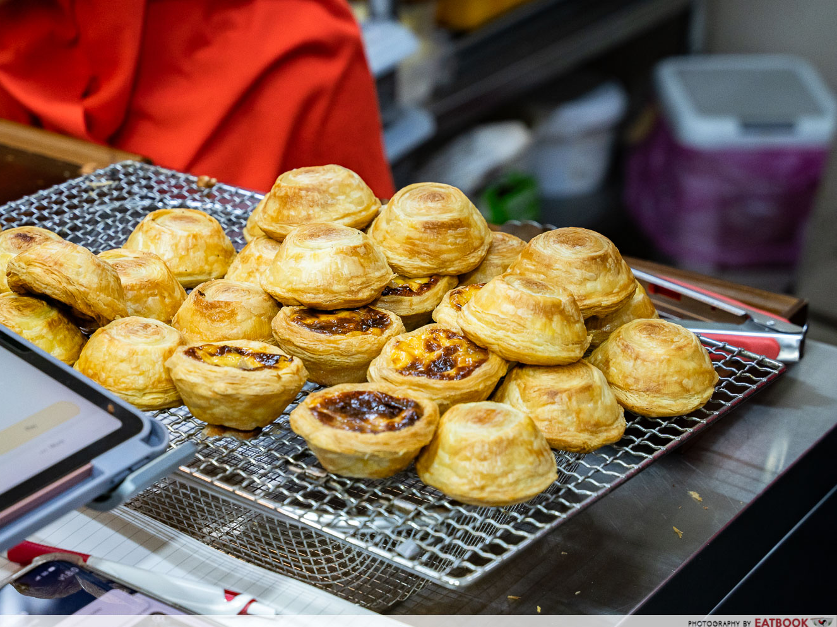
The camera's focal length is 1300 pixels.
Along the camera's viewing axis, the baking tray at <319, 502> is 26.4 in out.
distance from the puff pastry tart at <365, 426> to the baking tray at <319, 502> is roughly 1.8 in
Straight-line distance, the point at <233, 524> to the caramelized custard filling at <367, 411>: 5.0 in.
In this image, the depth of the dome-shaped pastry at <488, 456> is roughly 26.3 in.
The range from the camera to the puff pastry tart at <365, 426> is 26.6 in.
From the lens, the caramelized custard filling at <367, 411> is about 27.2 in away.
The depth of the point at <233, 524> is 29.9 in.
